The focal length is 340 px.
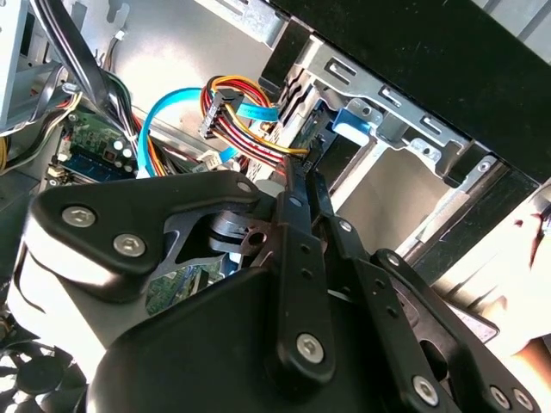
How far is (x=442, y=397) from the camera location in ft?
0.21

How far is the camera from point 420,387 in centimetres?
6.5

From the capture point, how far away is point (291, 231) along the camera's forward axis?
99 mm

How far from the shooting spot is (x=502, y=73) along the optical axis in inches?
4.93

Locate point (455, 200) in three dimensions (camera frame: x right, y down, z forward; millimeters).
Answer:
(85, -2, 159)

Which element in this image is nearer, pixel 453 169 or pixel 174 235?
pixel 174 235

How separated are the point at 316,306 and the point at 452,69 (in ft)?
0.34

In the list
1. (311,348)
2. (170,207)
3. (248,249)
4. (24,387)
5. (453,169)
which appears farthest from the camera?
(24,387)

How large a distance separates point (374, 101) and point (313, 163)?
42 mm

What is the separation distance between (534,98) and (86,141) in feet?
1.05

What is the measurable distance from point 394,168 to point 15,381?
1.241 ft

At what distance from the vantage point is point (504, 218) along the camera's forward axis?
0.16 metres

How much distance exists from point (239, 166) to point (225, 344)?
191 mm

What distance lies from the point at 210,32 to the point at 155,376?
0.28 m

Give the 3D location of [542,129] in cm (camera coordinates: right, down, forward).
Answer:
(10.8, -3.0, 13.5)

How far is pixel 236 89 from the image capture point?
6.78 inches

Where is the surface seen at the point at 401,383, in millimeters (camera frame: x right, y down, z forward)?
(24, 34, 65)

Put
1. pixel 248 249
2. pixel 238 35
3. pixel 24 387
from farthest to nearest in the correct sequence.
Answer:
pixel 24 387 > pixel 238 35 > pixel 248 249

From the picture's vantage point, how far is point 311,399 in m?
0.06

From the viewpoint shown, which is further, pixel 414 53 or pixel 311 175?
pixel 311 175

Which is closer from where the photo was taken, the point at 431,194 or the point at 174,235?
the point at 174,235

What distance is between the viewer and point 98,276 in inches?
2.64

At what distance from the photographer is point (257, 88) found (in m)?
0.19
